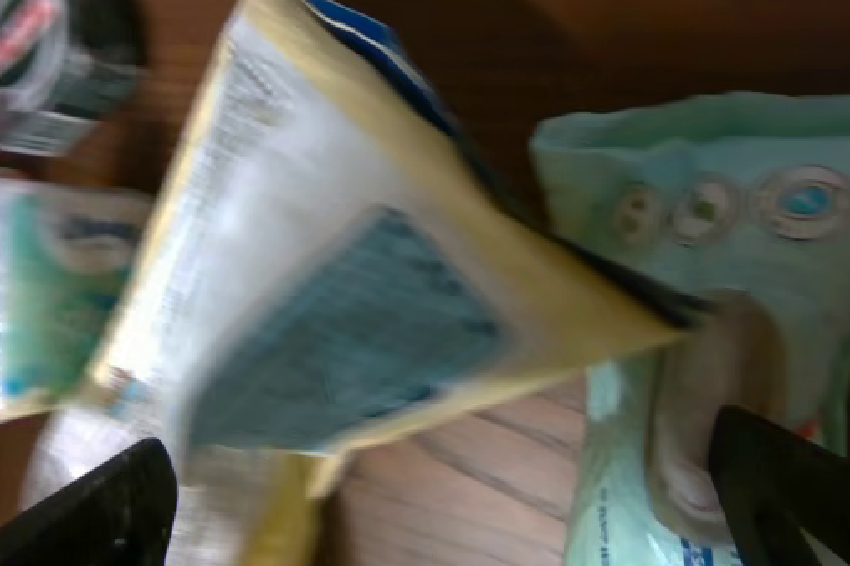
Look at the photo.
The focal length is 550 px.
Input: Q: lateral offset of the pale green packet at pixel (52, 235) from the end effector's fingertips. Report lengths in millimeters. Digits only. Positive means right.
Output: -117
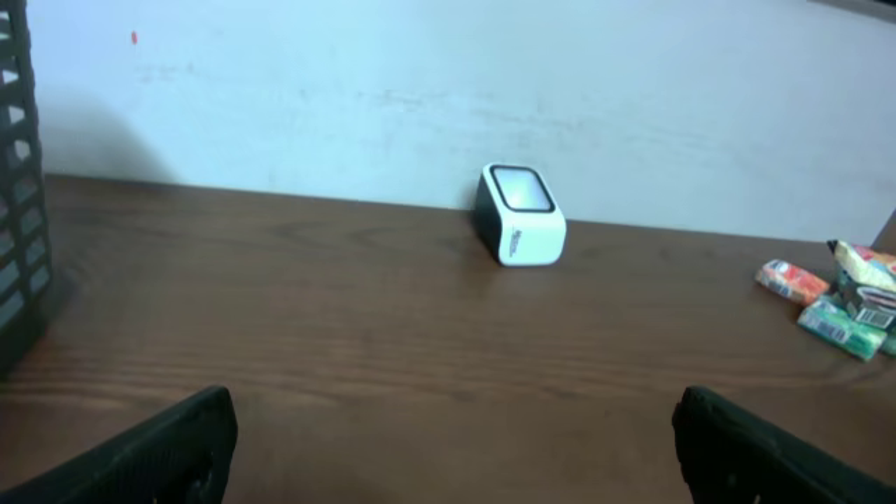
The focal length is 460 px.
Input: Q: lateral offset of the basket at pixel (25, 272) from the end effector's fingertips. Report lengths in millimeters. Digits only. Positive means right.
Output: -271
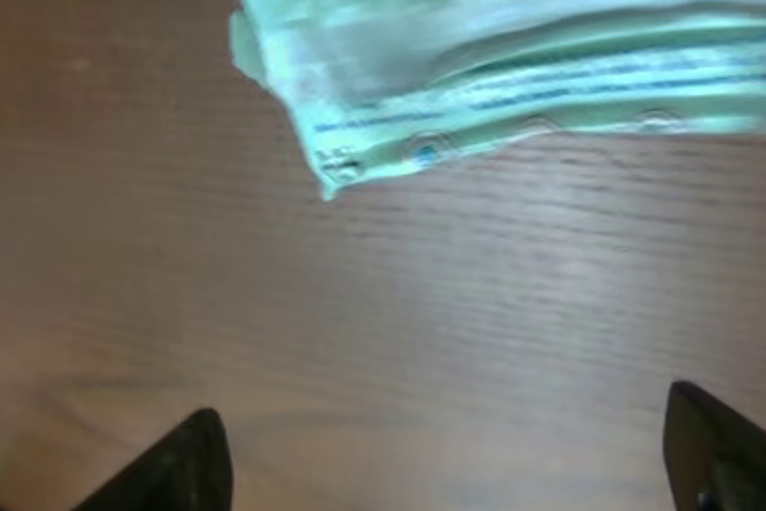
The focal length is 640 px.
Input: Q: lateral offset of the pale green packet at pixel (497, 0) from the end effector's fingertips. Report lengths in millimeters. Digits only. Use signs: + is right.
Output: +13
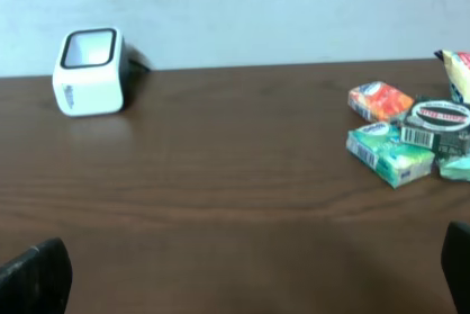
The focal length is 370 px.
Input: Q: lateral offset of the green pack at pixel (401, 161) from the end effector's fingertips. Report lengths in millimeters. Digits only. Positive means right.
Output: +147
